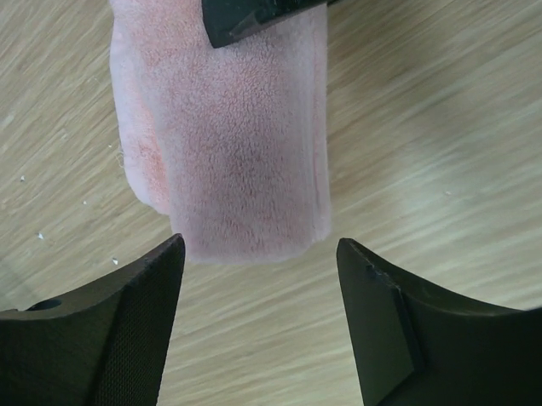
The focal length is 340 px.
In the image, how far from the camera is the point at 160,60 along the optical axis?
0.158 metres

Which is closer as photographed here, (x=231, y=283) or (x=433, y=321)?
(x=433, y=321)

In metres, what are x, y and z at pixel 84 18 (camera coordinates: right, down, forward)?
(-0.121, -0.120, 0.216)

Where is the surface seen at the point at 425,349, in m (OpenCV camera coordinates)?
(0.033, 0.031, 0.070)

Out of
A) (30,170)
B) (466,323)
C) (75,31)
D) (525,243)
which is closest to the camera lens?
(466,323)

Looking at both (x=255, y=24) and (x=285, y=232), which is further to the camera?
(x=285, y=232)

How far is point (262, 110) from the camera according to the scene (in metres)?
0.151

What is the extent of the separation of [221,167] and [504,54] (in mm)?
152

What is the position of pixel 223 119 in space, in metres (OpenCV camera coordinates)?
(-0.022, -0.039, 0.155)

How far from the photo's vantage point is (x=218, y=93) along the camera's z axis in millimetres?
152

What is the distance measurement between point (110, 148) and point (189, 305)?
137mm

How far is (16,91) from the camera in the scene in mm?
248

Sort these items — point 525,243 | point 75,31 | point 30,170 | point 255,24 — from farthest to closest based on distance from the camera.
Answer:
point 30,170
point 75,31
point 525,243
point 255,24

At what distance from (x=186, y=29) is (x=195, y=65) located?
0.054 feet

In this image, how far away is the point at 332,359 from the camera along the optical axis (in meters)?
0.252

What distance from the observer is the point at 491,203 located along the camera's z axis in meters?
0.188

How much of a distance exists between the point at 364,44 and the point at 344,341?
198mm

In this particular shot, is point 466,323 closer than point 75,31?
Yes

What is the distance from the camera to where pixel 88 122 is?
0.789 feet

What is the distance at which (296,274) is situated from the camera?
0.236m

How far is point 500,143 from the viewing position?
6.99 inches

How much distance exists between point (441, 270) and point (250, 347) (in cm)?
15.7

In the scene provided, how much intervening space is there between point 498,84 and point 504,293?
124 mm
